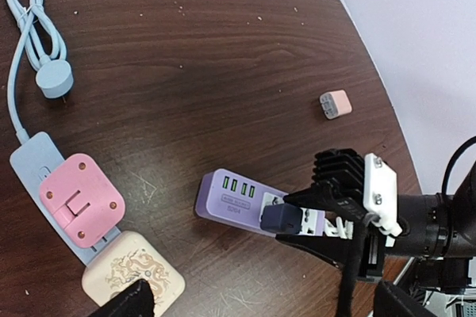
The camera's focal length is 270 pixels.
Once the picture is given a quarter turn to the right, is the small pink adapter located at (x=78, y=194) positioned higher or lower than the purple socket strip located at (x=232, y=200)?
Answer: higher
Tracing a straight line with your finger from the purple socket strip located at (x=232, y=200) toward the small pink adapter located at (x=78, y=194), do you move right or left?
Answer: left
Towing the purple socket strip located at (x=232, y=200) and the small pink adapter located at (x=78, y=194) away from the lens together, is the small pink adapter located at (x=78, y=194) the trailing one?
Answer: yes
